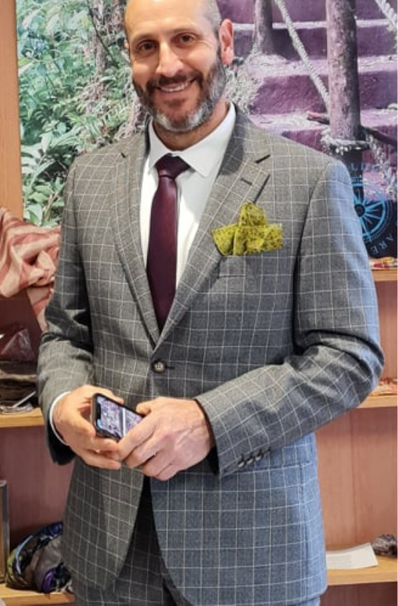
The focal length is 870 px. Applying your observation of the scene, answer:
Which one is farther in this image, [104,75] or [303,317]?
[104,75]

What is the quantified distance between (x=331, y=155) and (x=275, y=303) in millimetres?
970

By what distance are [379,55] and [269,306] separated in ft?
3.65

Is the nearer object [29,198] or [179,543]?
[179,543]

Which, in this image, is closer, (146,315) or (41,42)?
(146,315)

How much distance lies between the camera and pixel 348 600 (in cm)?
244

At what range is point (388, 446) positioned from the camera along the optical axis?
2398 millimetres

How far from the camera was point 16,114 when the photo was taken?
222 centimetres

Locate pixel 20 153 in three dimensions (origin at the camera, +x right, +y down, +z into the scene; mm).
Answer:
(-457, -382, 2232)

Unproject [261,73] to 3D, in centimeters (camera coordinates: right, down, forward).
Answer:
(16, -59, 224)

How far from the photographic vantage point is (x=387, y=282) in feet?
7.59

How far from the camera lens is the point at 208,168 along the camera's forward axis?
1.51 m

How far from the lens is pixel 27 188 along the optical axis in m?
2.24

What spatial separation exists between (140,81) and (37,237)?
0.72 metres

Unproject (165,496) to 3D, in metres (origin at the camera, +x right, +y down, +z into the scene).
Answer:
(-0.05, 0.31, 1.41)

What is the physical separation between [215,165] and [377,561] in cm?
128

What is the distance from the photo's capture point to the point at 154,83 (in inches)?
58.0

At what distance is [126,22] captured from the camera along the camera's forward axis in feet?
4.96

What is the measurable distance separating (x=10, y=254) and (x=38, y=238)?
0.08m

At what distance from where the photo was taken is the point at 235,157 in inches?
58.6

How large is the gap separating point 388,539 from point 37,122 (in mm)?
1432
